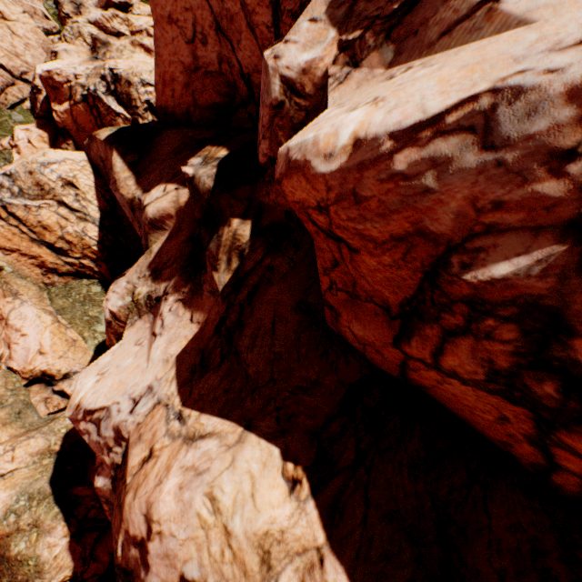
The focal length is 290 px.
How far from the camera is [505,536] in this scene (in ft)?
22.0

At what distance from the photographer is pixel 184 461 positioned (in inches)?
346

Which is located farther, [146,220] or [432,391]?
[146,220]

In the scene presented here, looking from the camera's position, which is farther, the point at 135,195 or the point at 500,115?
the point at 135,195

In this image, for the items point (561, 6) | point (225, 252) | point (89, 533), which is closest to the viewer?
point (561, 6)

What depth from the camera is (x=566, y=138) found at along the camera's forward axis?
4.16m

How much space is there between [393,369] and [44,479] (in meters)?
21.9

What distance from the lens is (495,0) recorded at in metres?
6.19

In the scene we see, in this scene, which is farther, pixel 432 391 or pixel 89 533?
pixel 89 533

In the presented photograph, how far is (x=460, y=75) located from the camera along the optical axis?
17.8 feet

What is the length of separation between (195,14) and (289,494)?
25210 millimetres

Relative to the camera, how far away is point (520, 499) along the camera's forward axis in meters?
6.96

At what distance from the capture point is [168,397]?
11.3m

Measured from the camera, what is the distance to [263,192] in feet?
39.3

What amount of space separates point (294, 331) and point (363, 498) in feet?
16.8

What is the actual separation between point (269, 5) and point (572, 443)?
18.8 metres

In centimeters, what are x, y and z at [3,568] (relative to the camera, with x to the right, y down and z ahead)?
(-1641, 1584, 1659)

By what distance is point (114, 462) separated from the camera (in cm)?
1139

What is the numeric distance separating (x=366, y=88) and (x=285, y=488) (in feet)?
36.8

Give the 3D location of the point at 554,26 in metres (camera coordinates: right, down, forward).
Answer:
(4.53, -4.55, 5.01)

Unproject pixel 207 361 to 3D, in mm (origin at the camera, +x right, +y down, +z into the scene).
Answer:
(-3333, 2823, 11656)

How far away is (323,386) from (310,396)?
1.63 feet

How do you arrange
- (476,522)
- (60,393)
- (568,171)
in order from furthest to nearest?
1. (60,393)
2. (476,522)
3. (568,171)
